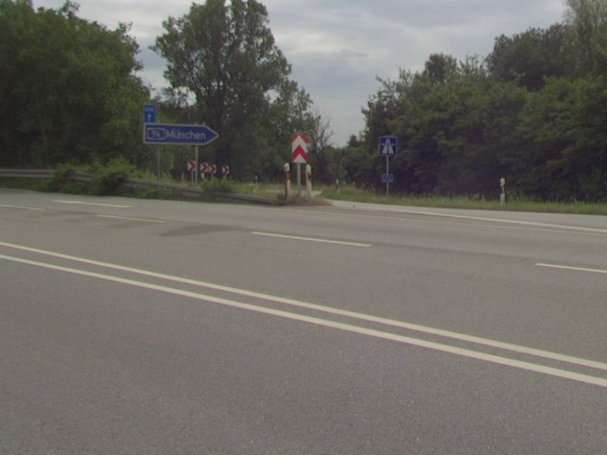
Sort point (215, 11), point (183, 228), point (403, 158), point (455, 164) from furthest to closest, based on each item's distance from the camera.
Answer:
1. point (215, 11)
2. point (403, 158)
3. point (455, 164)
4. point (183, 228)

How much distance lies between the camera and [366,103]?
52797 mm

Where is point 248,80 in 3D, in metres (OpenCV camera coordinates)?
(-5.04, -13.42, 69.25)

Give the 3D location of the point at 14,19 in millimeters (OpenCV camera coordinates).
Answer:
(-12147, -8625, 31986)

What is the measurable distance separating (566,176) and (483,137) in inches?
222

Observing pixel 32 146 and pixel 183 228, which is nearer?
pixel 183 228

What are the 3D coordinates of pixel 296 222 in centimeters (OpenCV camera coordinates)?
(-10, -13, 1566)

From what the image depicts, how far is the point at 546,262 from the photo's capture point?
9300mm

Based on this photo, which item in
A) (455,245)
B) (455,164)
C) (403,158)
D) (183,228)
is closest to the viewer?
(455,245)

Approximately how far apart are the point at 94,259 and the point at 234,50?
58587 mm

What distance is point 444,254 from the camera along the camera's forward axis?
10.2 m

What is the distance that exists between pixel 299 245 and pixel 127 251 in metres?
2.61

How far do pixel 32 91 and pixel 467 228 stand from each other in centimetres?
2408

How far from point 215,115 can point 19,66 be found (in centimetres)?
3728

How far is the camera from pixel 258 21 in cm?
7053

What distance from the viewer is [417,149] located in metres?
37.9

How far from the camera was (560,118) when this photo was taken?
31523mm

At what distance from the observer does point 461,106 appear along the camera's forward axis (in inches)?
1444

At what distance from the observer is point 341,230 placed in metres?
13.8

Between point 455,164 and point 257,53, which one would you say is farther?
point 257,53

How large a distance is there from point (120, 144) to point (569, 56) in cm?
2883

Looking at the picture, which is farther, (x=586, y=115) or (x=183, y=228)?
(x=586, y=115)

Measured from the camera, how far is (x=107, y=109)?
31.7 metres
